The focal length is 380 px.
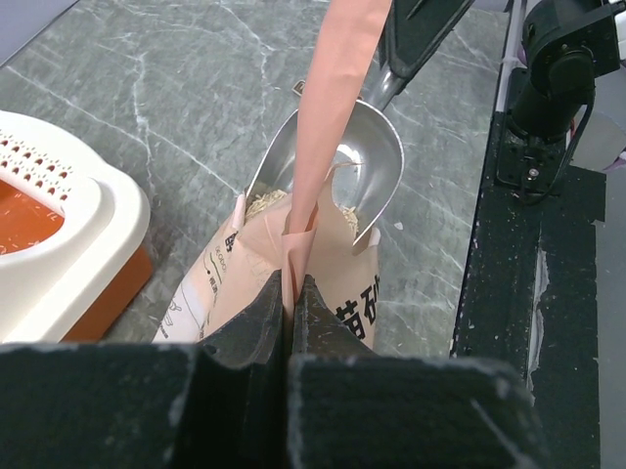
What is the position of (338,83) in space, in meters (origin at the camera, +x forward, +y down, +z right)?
(0.096, -0.039, 0.007)

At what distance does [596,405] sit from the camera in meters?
0.30

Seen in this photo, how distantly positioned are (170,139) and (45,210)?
0.539 ft

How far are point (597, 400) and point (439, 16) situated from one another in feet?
1.04

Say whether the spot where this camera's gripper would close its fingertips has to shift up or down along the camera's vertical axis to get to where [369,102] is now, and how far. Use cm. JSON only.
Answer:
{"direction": "up", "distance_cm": 10.5}

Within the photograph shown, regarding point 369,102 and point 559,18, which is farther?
point 559,18

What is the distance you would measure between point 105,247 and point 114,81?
38.4 centimetres

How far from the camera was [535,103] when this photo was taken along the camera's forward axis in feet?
1.32

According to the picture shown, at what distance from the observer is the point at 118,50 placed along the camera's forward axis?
587 mm

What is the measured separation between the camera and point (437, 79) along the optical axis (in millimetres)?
514

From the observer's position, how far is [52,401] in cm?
3.2

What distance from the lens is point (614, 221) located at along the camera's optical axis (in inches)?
15.30

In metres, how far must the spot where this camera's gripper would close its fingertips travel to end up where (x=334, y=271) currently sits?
0.04

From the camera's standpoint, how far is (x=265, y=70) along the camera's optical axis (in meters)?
0.54

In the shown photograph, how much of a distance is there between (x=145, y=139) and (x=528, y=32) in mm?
447

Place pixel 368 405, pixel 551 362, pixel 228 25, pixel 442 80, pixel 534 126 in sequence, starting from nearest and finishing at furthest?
pixel 368 405 → pixel 551 362 → pixel 534 126 → pixel 442 80 → pixel 228 25

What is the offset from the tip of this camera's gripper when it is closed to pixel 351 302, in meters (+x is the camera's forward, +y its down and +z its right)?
(0.050, 0.016, 0.027)

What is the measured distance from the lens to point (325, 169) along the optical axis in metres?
0.11

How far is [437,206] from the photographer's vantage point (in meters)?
0.41

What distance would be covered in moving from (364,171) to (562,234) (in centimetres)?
25.7

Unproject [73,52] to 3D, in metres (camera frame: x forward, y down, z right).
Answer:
(0.591, -0.289, -0.371)

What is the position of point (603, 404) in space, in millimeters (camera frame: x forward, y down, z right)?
(306, 135, 235)

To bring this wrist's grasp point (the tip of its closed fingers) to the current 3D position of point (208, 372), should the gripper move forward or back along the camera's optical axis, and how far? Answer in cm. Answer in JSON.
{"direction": "back", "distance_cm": 10.9}

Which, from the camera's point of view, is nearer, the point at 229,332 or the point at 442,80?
the point at 229,332

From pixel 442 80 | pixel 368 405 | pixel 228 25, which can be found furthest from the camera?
pixel 228 25

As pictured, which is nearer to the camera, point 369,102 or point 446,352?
point 369,102

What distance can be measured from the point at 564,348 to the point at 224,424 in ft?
1.21
